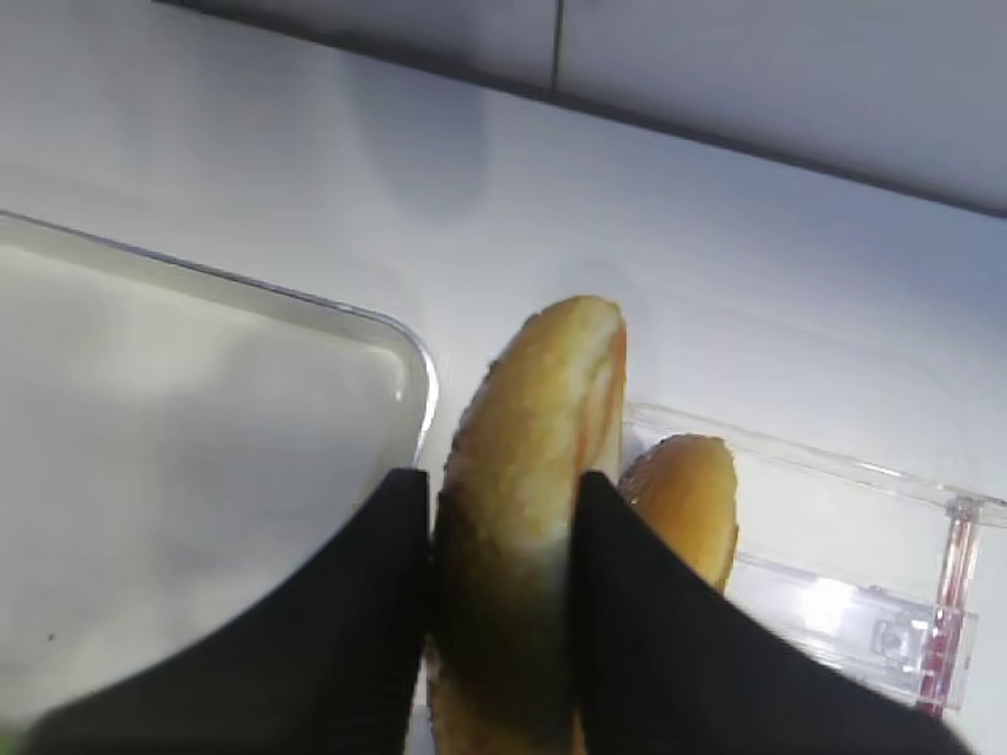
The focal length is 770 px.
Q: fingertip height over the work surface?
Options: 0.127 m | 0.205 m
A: 0.205 m
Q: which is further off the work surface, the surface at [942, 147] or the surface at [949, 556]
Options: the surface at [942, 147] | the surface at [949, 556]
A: the surface at [942, 147]
